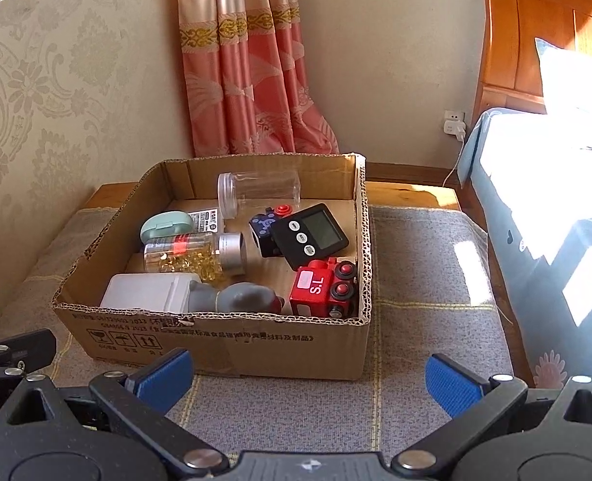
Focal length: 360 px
Operator: In this image, which is closer: point column 415, row 325 or point column 538, row 198? Tell me briefly.
Robot: Should be point column 415, row 325.
Operator: Where along the depth axis is point column 578, row 327, counting from the camera? Tell me briefly.
Robot: Estimated at 20.5 in.
Operator: In this picture, how far from the camera is point column 190, row 99? Answer in a sentence.
Robot: Point column 190, row 99 sits about 33.9 in away.
Operator: Calculate the distance from point column 538, row 198 to point column 578, row 327. Tell me briefly.
Robot: 13.8 in or so.
Operator: Estimate the real-world distance between point column 190, row 99 and point column 500, row 54. Tell me briefly.
Robot: roughly 40.0 in
